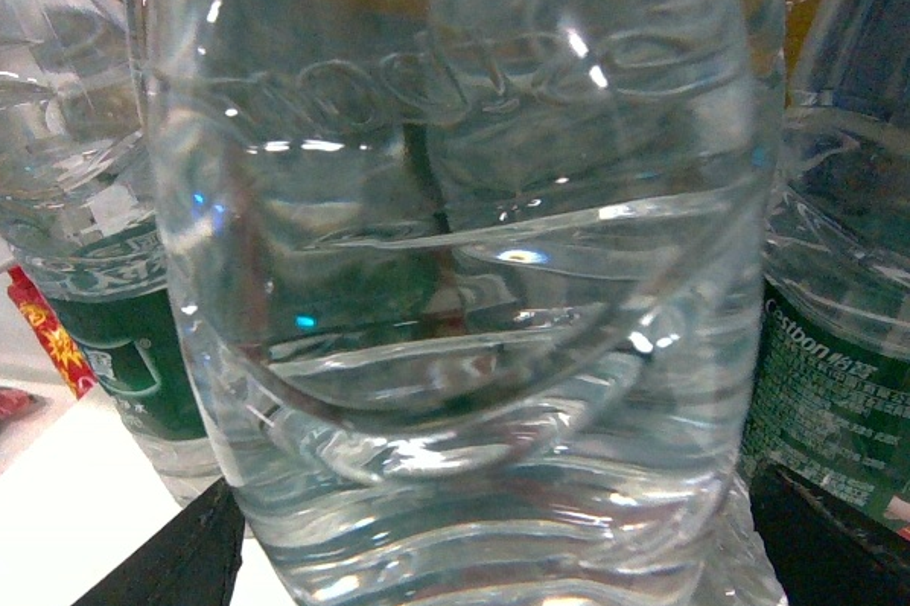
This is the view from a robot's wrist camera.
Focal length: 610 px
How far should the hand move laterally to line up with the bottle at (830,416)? Just about 0.067 metres to the right.
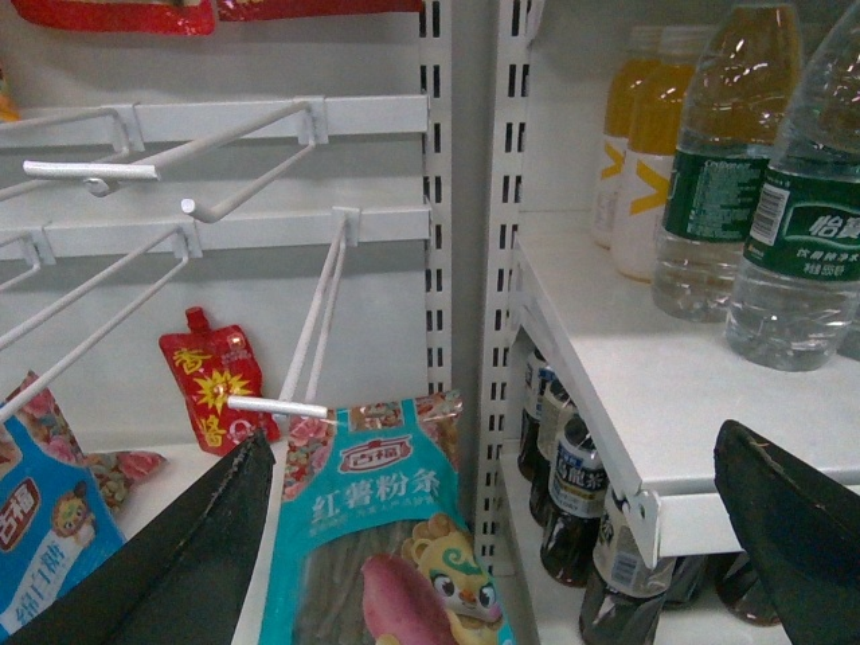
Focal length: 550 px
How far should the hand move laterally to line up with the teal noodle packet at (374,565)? Just about 0.064 metres to the left.
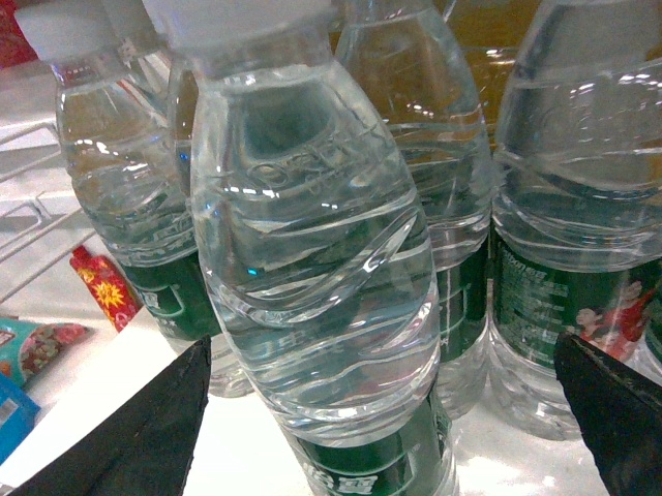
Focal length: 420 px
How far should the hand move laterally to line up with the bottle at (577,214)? Just about 0.067 metres to the right.
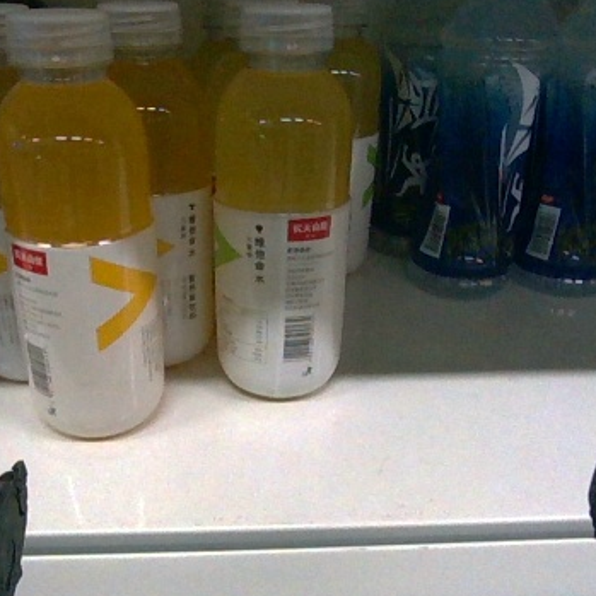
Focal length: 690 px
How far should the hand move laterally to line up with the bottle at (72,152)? Just about 0.077 metres to the left.
